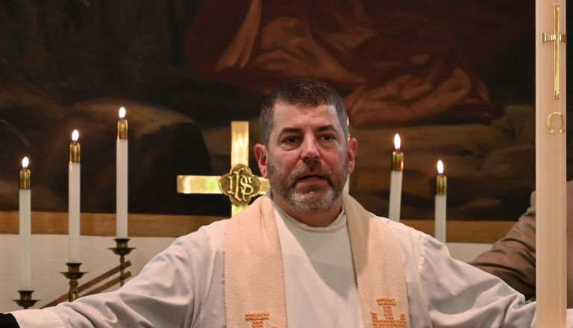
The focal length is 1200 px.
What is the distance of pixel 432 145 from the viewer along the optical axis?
562cm

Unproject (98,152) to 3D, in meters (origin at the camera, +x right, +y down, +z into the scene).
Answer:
(-0.82, -0.05, 5.29)

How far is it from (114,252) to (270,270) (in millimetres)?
1358

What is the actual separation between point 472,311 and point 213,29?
2.23 meters

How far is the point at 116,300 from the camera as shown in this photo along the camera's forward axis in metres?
3.52

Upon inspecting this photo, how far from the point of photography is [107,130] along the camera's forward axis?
17.4 feet

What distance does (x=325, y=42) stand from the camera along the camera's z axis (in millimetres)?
5569

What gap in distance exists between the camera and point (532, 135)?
5.73m

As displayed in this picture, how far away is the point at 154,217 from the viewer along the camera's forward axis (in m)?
5.30

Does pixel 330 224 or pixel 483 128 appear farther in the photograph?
pixel 483 128

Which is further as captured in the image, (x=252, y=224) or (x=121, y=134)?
(x=121, y=134)

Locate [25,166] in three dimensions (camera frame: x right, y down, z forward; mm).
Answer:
(-1046, 12, 4847)

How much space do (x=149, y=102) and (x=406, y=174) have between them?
1236 mm

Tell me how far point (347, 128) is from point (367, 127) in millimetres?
1584

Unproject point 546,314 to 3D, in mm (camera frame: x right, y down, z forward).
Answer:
(520, 300, 2369)

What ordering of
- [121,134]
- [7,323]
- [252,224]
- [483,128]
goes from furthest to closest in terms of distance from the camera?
[483,128] > [121,134] > [252,224] > [7,323]

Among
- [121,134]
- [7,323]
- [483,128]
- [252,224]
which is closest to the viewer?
[7,323]

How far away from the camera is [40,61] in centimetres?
529

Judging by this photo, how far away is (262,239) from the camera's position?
3.86 m

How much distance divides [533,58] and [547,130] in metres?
3.44

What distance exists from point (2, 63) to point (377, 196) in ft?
5.81

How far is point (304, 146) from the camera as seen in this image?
152 inches
